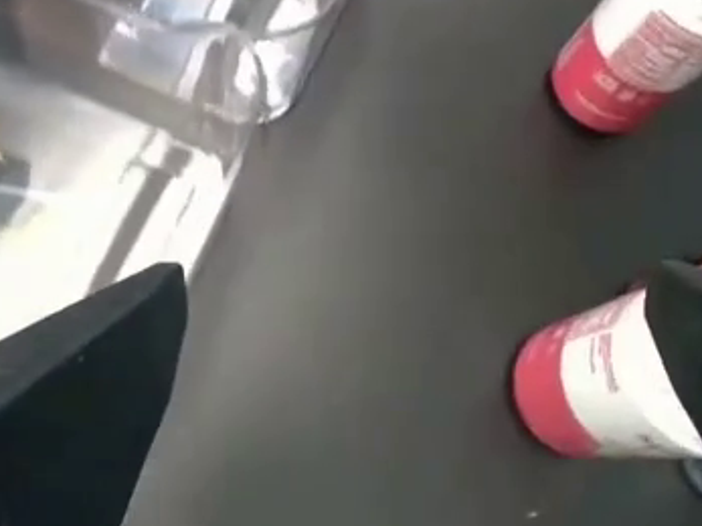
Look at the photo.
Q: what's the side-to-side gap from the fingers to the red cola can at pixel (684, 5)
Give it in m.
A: right: 0.138 m
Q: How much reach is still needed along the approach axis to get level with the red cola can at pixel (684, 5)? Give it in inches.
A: 8.4 in
